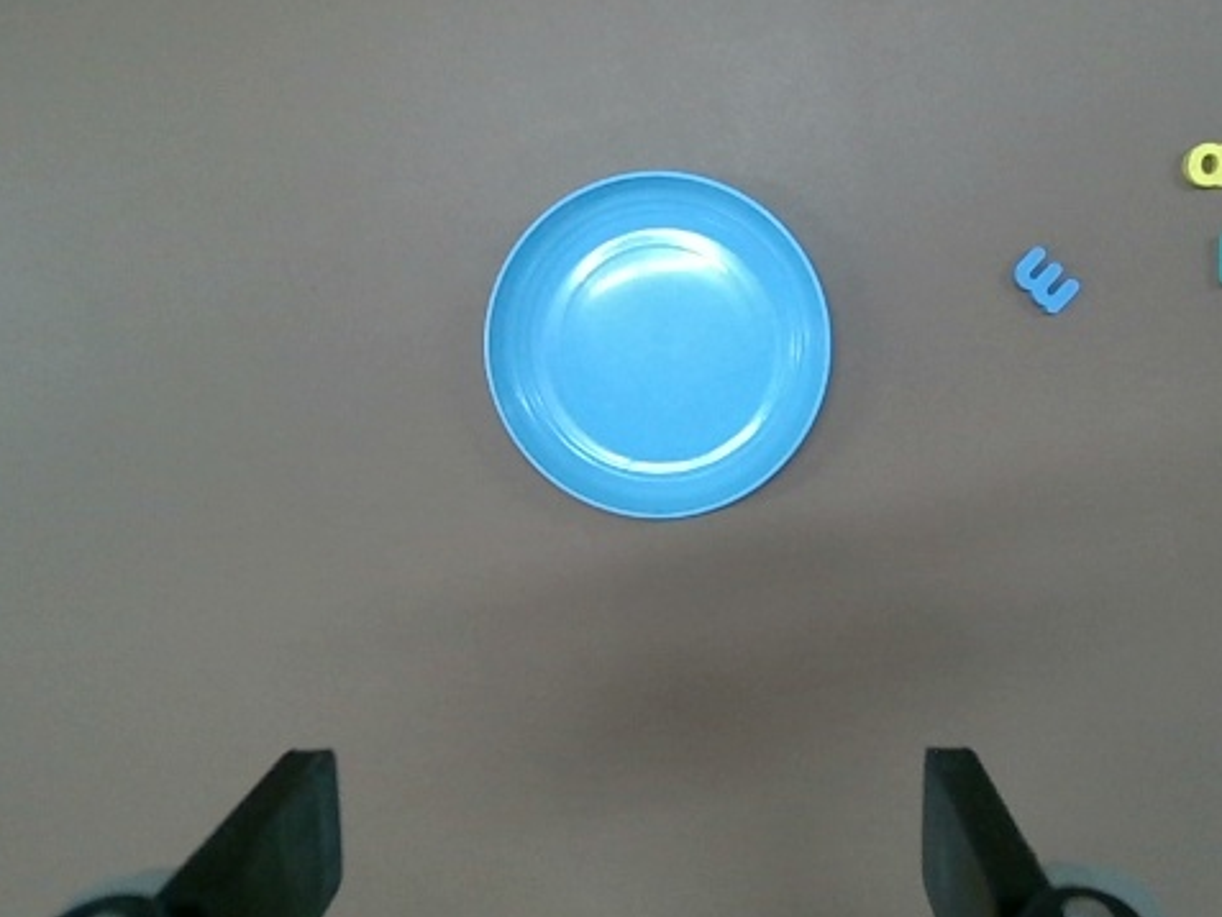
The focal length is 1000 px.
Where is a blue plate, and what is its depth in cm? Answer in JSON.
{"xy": [657, 326], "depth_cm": 58.3}
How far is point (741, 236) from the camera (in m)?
0.573
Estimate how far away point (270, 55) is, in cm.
58.2
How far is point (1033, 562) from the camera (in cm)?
59.6
